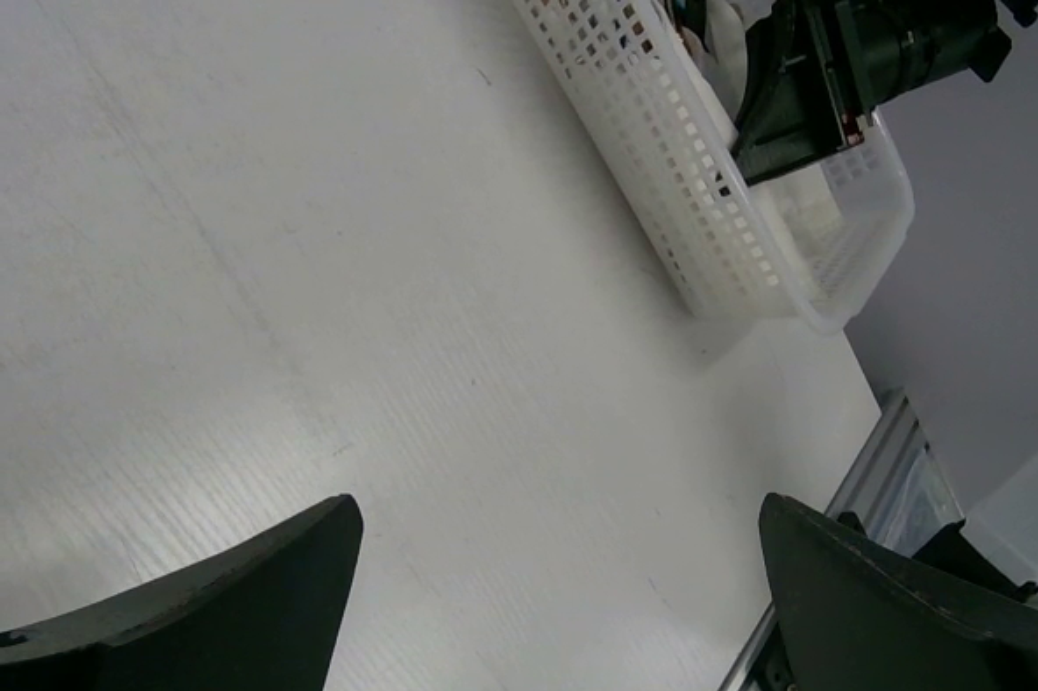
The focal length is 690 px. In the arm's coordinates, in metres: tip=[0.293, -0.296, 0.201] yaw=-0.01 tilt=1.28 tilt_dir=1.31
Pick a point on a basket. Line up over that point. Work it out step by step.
Basket: pixel (702, 193)
Going straight down, the gripper lands at: (263, 565)
Error right in the image ≈ 0.214 m
Error up in the image ≈ 0.231 m
Image right, in the arm's axes = (cos(yaw), sin(yaw)) = (cos(-0.01), sin(-0.01)) = (1.000, -0.010)
Image up, in the arm's axes = (-sin(yaw), cos(yaw)) = (0.010, 1.000)
Move = error right × image right + error up × image up = 0.214 × (1.000, -0.010) + 0.231 × (0.010, 1.000) = (0.216, 0.229) m
Goal = tip + move = (0.293, -0.296) + (0.216, 0.229) = (0.509, -0.067) m
Length of the move = √(0.216² + 0.229²) = 0.315 m
Lined up before moving (within 0.02 m)? 0.315 ≥ 0.02, so no
